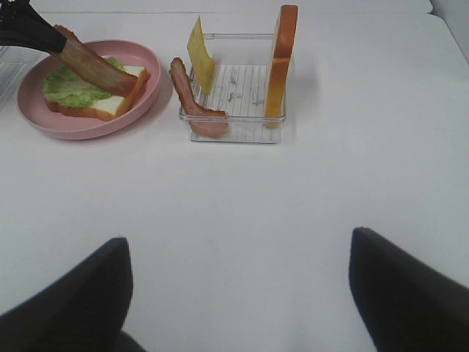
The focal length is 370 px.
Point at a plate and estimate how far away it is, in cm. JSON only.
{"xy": [61, 126], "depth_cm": 50.5}
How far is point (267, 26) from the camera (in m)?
0.661
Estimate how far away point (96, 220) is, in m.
0.412
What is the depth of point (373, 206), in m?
0.407
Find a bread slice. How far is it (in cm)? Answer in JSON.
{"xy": [286, 26], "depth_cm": 42.1}
